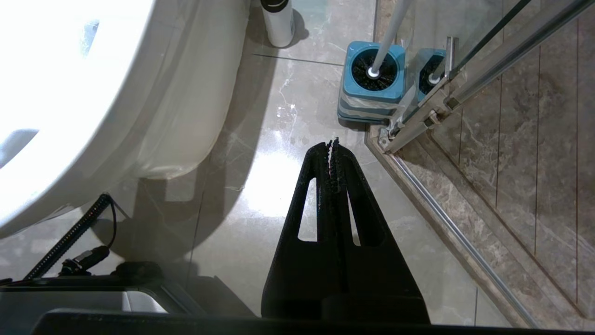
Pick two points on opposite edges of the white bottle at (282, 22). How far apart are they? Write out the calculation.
Real size ~ 6.0 cm
Opposite edges: (265, 24), (293, 21)
Size in pixels = sqrt((293 - 265)**2 + (24 - 21)**2) = 28 px
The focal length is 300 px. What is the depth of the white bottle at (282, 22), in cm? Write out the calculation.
Distance = focal length * real size / size in pixels = 300 * 6.0 / 28 = 64.3 cm
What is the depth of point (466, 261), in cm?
59.3
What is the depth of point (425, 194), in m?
0.60
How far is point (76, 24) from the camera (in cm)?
46.5
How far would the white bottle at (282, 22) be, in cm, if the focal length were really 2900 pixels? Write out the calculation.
Distance = focal length * real size / size in pixels = 2900 * 6.0 / 28 = 621.4 cm
